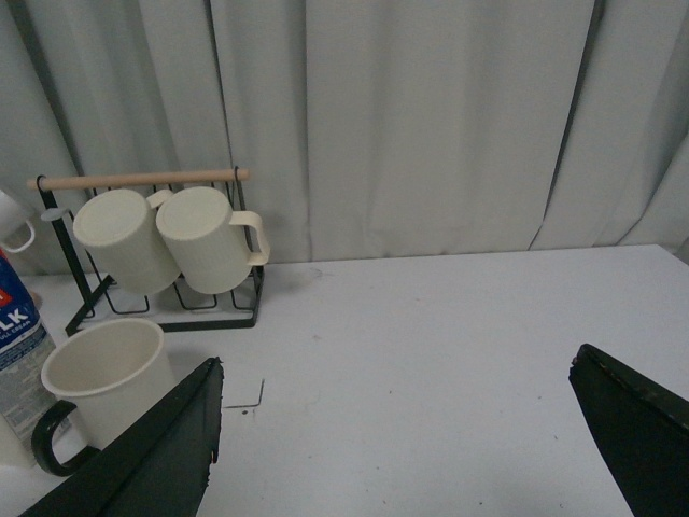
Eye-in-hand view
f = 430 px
Question: quick q: the spot at (163,273) under 200 mm from the cam?
Options: No | Yes
Answer: No

Question: If you measured straight from the spot at (247,176) to the spot at (660,393) with a ruler, what would you get?
Options: 960 mm | 463 mm | 1989 mm | 4120 mm
Answer: 463 mm

Question: Estimate the real-world distance between the spot at (282,405) and the spot at (163,273).
Options: 408 mm | 196 mm
Answer: 196 mm

Question: Which has the lower depth value, the spot at (660,393) or the spot at (282,405)?
Options: the spot at (282,405) | the spot at (660,393)
Answer: the spot at (660,393)

Question: Depth of the spot at (247,176) from the viewer?
Options: 996 mm | 2020 mm | 491 mm | 4097 mm
Answer: 491 mm

Question: Estimate, in the real 3D scene, the distance from the spot at (399,24) to the spot at (576,58).
Options: 308 mm | 205 mm
Answer: 205 mm

Question: Estimate the distance from the camera to the spot at (399,24).
Options: 456 mm | 135 mm | 248 mm
Answer: 456 mm

